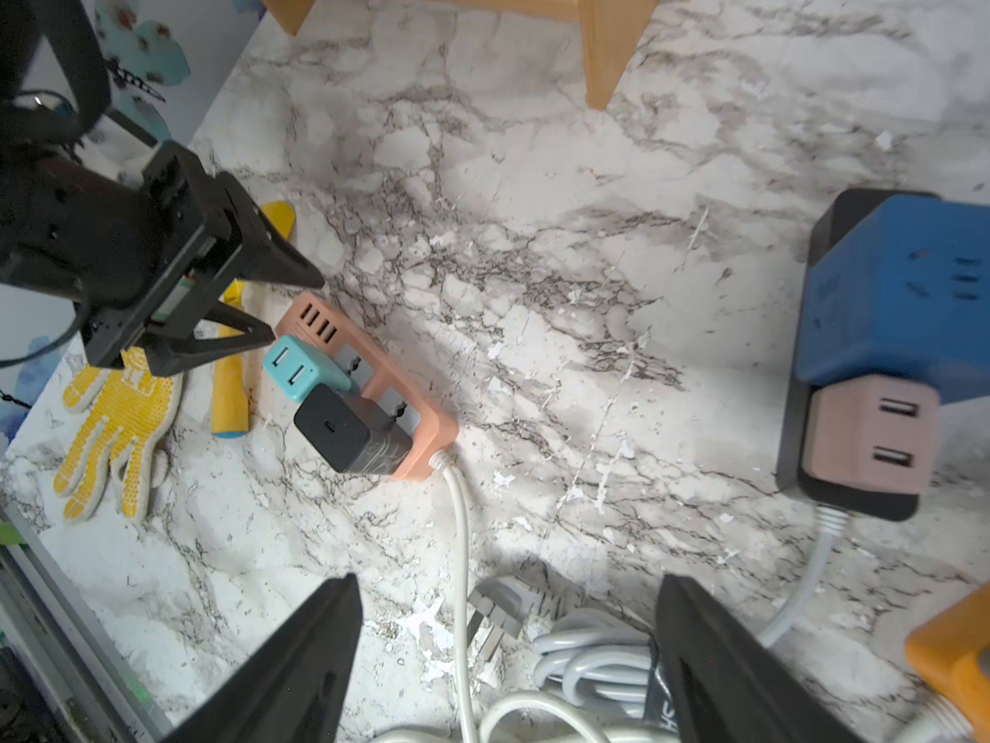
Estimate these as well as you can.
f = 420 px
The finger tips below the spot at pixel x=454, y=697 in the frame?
nope
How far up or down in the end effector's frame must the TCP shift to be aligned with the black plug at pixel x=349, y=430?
down: 1.5in
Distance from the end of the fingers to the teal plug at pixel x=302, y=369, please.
approx. 7.6in
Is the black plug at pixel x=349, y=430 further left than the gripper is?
yep
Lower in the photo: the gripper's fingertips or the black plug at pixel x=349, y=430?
the gripper's fingertips
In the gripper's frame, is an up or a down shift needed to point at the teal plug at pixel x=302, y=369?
down
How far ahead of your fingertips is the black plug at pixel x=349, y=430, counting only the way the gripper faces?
approx. 4.8in
